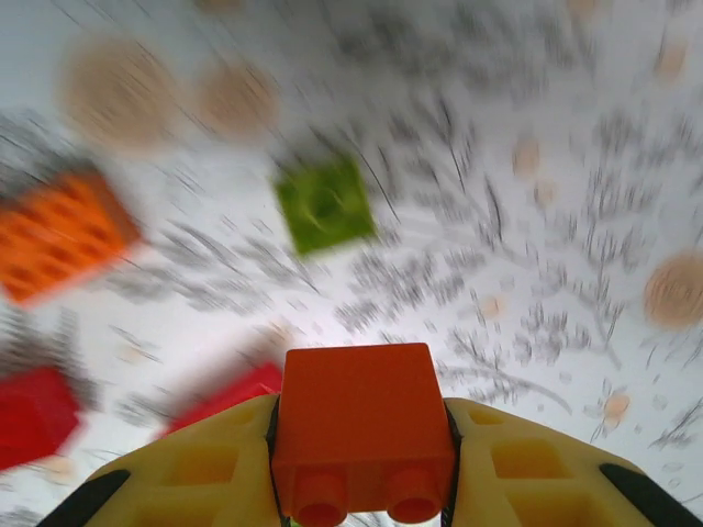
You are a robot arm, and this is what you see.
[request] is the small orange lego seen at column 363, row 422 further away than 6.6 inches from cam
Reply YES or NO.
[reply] NO
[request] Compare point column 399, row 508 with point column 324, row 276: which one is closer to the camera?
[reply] point column 399, row 508
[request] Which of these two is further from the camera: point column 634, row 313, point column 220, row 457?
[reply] point column 634, row 313
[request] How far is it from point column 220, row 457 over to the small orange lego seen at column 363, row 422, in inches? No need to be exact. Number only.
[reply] 1
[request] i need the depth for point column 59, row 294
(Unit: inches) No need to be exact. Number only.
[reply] 7
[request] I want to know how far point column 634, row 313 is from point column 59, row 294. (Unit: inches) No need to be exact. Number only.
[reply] 10
